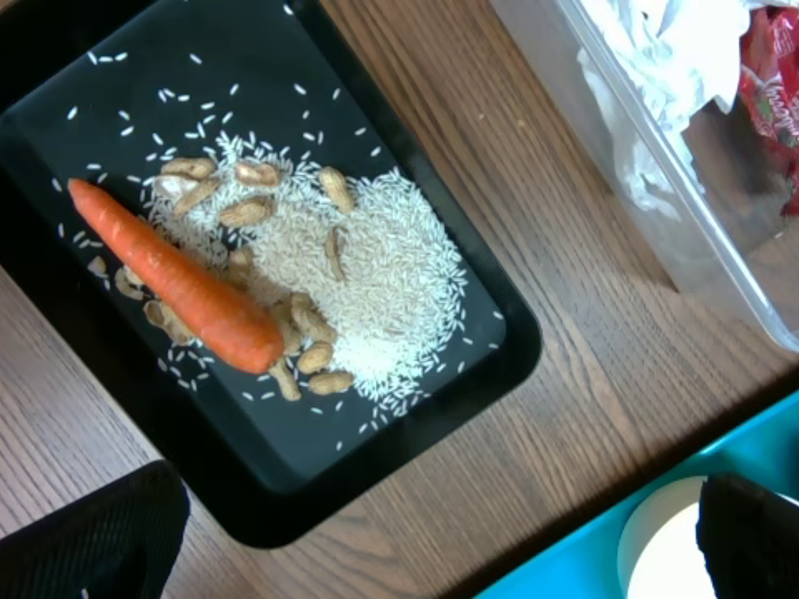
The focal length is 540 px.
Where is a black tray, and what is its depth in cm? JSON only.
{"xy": [267, 501], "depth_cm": 30.3}
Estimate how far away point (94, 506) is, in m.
0.073
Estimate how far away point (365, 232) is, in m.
0.288
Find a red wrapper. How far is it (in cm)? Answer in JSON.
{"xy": [778, 90], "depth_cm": 25.3}
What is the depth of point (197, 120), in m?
0.277
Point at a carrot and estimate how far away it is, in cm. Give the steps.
Position in the image: (218, 313)
Endpoints: (71, 182), (273, 362)
Size in the image = sqrt((273 - 71)^2 + (362 - 182)^2) = 271 px
Physical size ≈ 13.6 cm
Distance = focal length * physical size / size in the image = 540 * 13.6 / 271 = 27.1 cm
